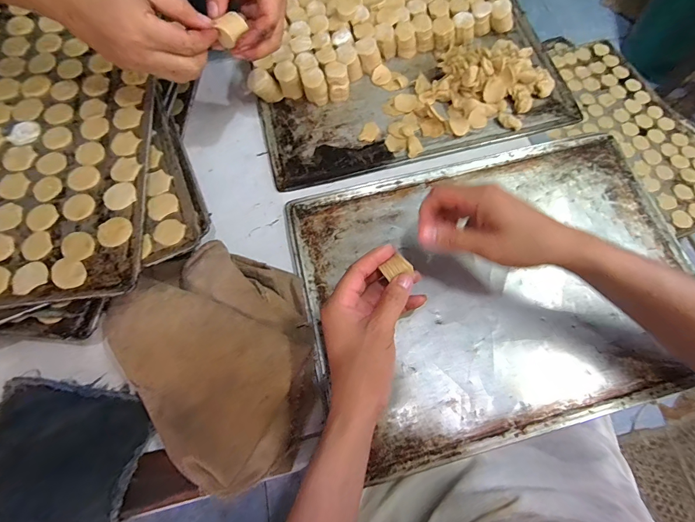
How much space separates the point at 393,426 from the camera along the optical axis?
1.169 feet

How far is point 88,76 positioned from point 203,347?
0.372 metres

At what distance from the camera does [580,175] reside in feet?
1.461

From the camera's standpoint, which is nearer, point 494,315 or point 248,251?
point 494,315

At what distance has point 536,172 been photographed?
17.94 inches

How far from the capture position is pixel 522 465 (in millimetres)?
438

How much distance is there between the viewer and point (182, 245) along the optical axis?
1.248ft

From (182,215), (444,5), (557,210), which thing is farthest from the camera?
(444,5)

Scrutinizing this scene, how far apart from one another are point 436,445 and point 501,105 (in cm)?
46.9

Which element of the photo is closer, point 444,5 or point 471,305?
point 471,305

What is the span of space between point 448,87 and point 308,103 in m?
0.209

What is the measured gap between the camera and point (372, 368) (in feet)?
0.957

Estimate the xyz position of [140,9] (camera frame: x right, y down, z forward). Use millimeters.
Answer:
(-181, -222, 325)

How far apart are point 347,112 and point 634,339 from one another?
471 millimetres

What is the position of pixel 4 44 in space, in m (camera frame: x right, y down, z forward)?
(-0.440, -0.281, 0.492)

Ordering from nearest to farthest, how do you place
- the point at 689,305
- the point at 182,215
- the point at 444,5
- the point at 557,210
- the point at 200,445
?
1. the point at 689,305
2. the point at 200,445
3. the point at 182,215
4. the point at 557,210
5. the point at 444,5

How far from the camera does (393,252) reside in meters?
0.345

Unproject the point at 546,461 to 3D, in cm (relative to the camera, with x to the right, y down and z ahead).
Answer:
(26.4, 26.5, 44.2)

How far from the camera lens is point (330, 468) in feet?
0.930

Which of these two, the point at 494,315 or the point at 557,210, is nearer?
the point at 494,315

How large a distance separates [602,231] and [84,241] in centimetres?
59.7

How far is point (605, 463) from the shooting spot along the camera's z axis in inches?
17.90

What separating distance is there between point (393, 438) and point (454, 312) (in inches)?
5.95
